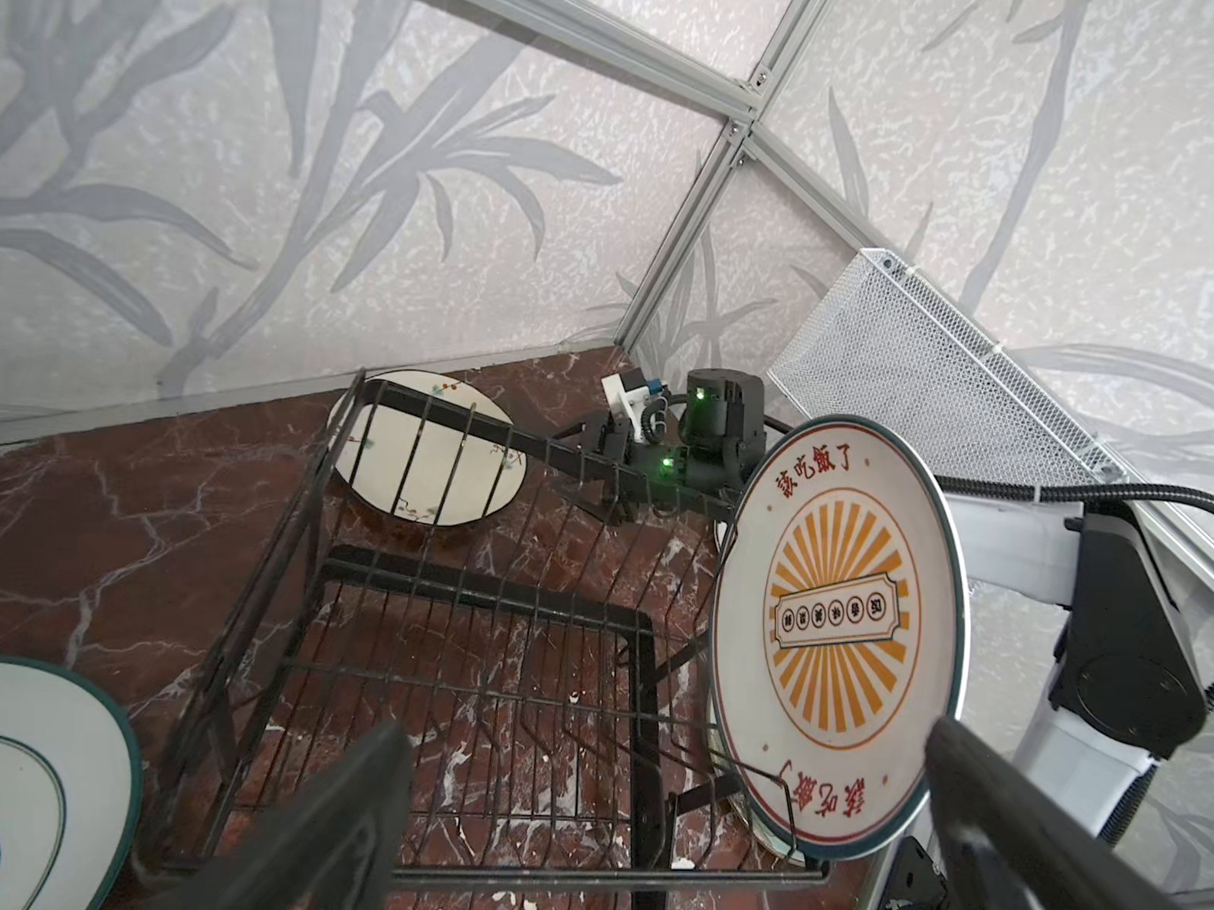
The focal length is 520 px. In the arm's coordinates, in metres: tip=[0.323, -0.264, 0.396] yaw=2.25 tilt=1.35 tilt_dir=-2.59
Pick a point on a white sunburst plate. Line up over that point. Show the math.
White sunburst plate: at (835, 633)
Going straight down, the gripper lands at: (468, 893)
Gap right in the image ≈ 0.147 m
Gap up in the image ≈ 0.105 m
Image right, in the arm's axes = (cos(yaw), sin(yaw)) = (cos(2.25), sin(2.25)) = (-0.628, 0.778)
Image up, in the arm's axes = (-sin(yaw), cos(yaw)) = (-0.778, -0.628)
Move = gap right × image right + gap up × image up = 0.147 × (-0.628, 0.778) + 0.105 × (-0.778, -0.628) = (-0.174, 0.048) m
New position = tip + move = (0.323, -0.264) + (-0.174, 0.048) = (0.149, -0.216) m
Distance to move = √((-0.174)² + 0.048²) = 0.180 m
Lined up before moving (within 0.02 m)? 0.180 ≥ 0.02, so no
